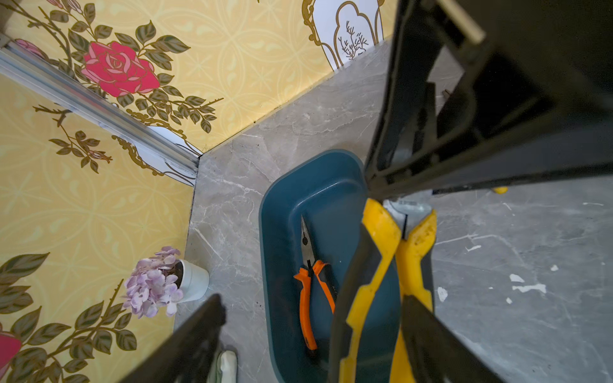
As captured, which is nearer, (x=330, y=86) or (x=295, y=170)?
(x=295, y=170)

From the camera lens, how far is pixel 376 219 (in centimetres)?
9.6

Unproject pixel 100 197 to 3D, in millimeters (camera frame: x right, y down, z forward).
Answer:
(-417, 23, 427)

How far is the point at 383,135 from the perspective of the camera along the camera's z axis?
8.8 centimetres

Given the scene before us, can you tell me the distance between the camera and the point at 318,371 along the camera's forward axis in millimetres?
242

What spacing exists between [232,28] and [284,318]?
0.47 metres

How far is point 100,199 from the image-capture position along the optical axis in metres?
0.43

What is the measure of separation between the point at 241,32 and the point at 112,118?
344mm

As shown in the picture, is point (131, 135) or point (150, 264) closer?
point (150, 264)

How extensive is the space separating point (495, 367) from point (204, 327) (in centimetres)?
25.4

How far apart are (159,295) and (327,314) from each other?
0.25 metres

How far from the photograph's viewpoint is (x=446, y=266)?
0.24 metres

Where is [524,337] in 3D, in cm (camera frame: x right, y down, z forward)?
(19.1, 12.6, 18.9)

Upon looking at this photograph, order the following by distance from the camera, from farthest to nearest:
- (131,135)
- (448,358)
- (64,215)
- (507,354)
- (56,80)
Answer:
(131,135)
(56,80)
(64,215)
(507,354)
(448,358)

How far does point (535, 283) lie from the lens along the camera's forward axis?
0.651 ft

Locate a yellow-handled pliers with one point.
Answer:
[381,239]

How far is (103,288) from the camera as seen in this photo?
15.05 inches

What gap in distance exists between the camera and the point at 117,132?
1.625 ft
